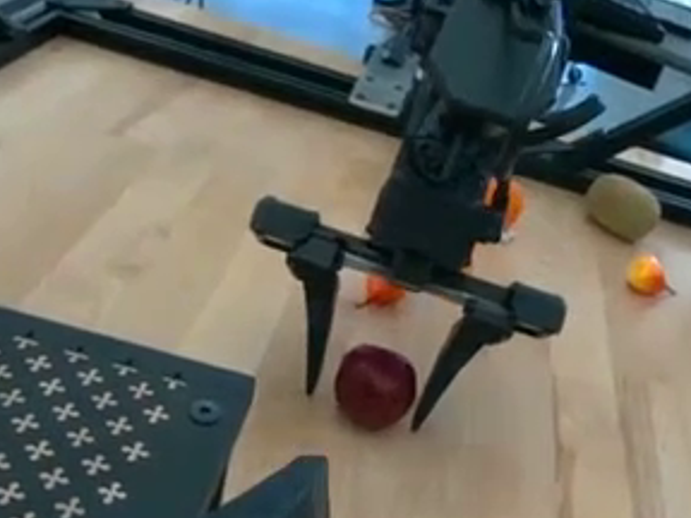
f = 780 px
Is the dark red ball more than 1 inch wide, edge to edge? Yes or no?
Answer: Yes
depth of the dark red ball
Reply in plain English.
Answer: The estimated depth of the dark red ball from the camera is 17 inches.
